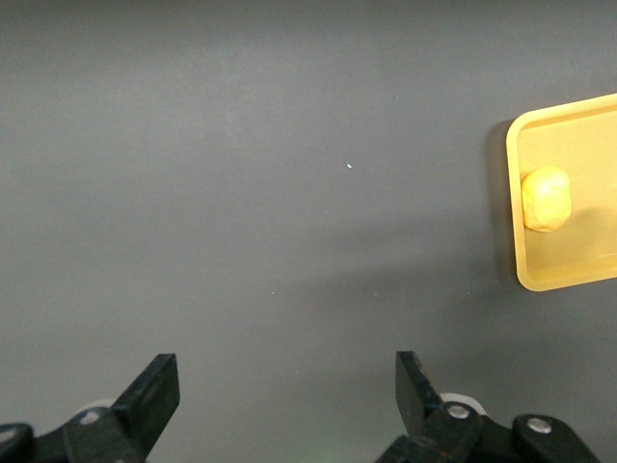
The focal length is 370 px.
(1) How far into the scene is point (x=598, y=370), counting from the camera?
Solution: 610 mm.
(2) What's the depth to point (x=398, y=123)?
Solution: 526 mm.
(3) By what amount is point (x=138, y=157) deeper than point (x=493, y=432)?
Solution: 430 mm.
(4) does point (x=420, y=24) sit closer to the lens than point (x=346, y=349) does
Solution: Yes.
(5) camera to point (x=246, y=121) distance pls
Solution: 523 mm.
(6) Measure how far point (x=246, y=121) and point (x=420, y=24) are from each other.
Solution: 269 mm.
